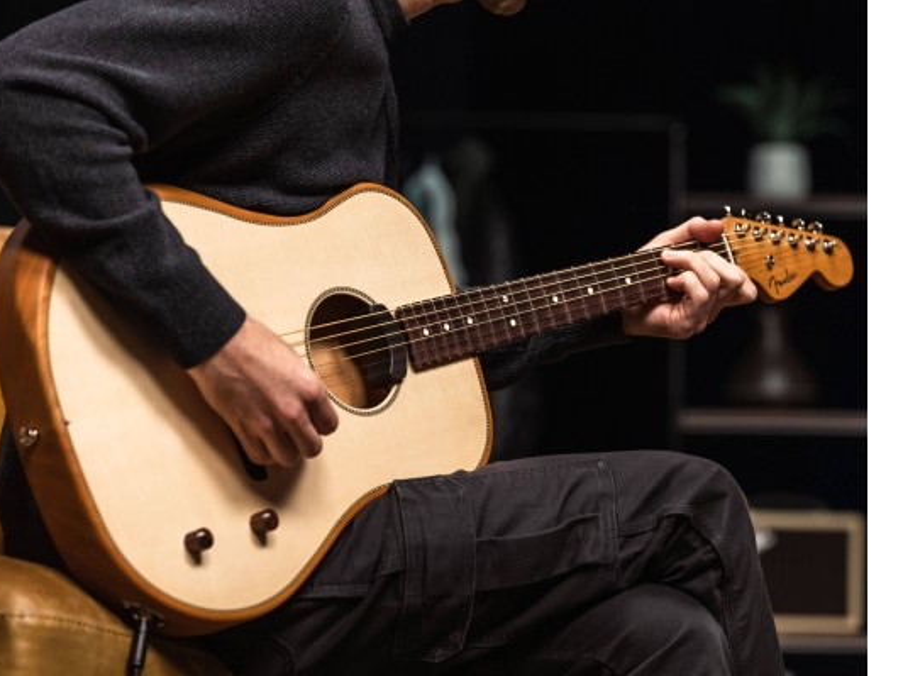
Not the length, the width: how wide is the acoustic guitar?
approx. 36 centimeters
Can you estimate how far the guitar neck at pixel <531, 307> is from the acoustic guitar at pixel <366, 353>?
approx. 23 centimeters
